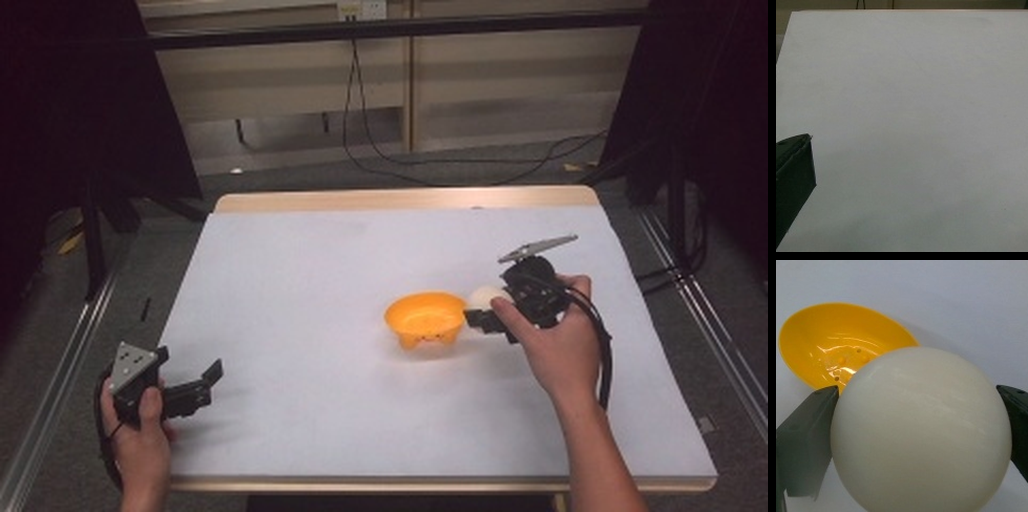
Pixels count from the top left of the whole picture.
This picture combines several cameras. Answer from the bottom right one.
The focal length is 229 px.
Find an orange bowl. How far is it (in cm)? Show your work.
Pixel: (832, 343)
Edges: (791, 368), (882, 313)
Apparent size = √((882 − 791)² + (368 − 313)²) = 106 px
Physical size ≈ 8.6 cm
Depth = focal length × physical size / apparent size = 229 × 8.6 / 106 = 18.6 cm
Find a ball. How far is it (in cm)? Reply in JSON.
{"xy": [921, 433], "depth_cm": 6.7}
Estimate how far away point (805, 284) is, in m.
0.28
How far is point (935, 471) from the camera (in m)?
0.07
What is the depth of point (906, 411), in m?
0.07
